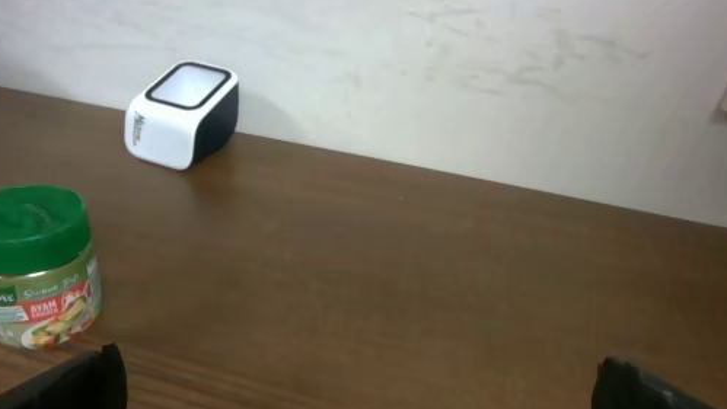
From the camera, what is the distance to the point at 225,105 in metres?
0.541

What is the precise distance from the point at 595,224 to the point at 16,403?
596 millimetres

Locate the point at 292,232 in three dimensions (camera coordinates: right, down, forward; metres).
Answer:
(-0.068, 0.026, 0.450)

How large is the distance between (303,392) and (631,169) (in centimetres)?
51.3

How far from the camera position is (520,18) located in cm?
53.9

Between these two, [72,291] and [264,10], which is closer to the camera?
[72,291]

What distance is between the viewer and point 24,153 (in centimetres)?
50.0

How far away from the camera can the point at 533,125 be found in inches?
23.37

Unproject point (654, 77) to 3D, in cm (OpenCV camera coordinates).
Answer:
(33.4, -14.5, 55.1)

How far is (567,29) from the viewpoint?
538 mm

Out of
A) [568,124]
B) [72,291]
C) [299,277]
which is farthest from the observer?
[568,124]

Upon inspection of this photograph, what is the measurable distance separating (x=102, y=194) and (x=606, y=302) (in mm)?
489

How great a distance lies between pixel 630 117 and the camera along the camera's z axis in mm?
574

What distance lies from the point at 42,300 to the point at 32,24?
20.55 inches

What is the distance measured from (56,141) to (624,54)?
2.168ft

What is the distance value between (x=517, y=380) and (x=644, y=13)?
430mm

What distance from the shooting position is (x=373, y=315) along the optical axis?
0.367 meters

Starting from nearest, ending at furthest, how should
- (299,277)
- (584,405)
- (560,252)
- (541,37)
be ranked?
(584,405), (299,277), (560,252), (541,37)

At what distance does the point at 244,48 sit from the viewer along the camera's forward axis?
1.944ft

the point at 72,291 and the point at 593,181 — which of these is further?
the point at 593,181

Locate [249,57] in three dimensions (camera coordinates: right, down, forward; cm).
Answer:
(-14.5, -18.7, 59.7)

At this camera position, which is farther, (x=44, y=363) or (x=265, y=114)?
(x=265, y=114)

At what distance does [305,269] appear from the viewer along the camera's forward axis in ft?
1.323
